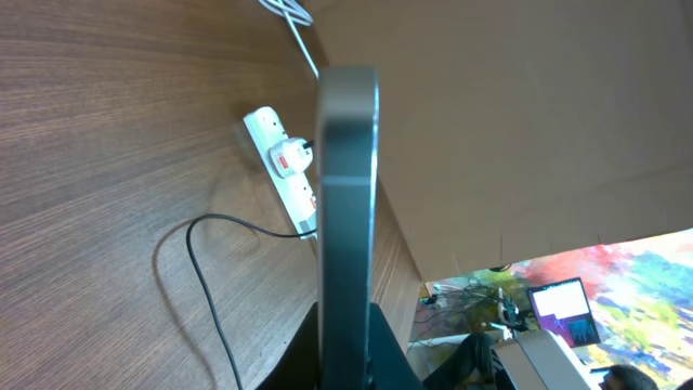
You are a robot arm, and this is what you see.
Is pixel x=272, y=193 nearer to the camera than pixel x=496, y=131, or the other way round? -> pixel x=272, y=193
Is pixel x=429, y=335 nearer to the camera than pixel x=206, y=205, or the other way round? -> pixel x=206, y=205
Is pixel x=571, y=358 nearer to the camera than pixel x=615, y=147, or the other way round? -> pixel x=571, y=358
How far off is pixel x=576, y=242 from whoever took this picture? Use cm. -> 81.0 centimetres
